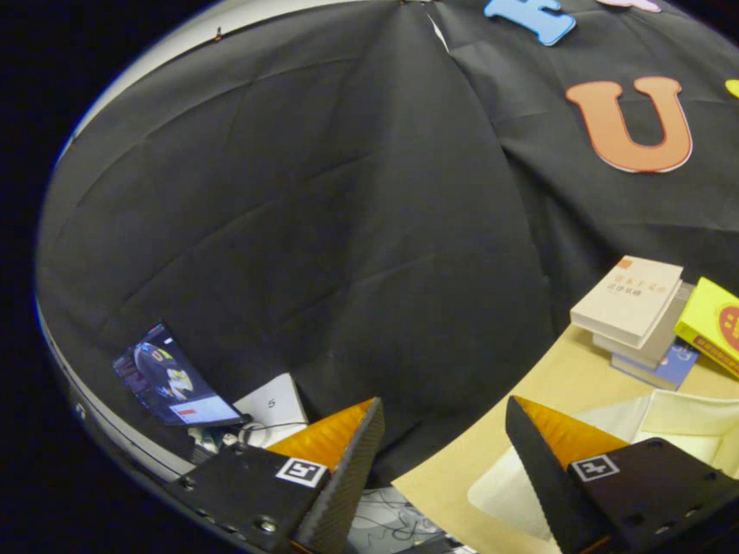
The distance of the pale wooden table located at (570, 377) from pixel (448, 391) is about 52.2 centimeters.
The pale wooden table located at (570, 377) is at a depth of 41.2 centimeters.
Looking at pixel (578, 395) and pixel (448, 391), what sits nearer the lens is pixel (578, 395).
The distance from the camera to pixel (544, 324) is 91.6 centimeters.
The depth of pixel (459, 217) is 74.8 centimeters.
